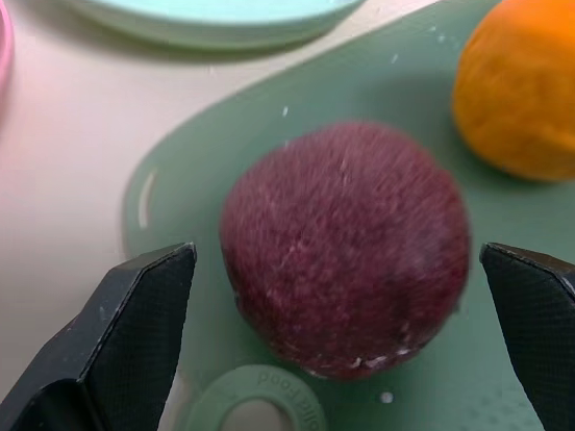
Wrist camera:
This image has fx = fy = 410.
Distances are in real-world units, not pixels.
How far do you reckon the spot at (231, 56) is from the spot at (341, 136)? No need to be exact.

about 12cm

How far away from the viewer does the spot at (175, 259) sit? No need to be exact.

about 9cm

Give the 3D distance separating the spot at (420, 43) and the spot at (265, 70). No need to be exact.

about 9cm

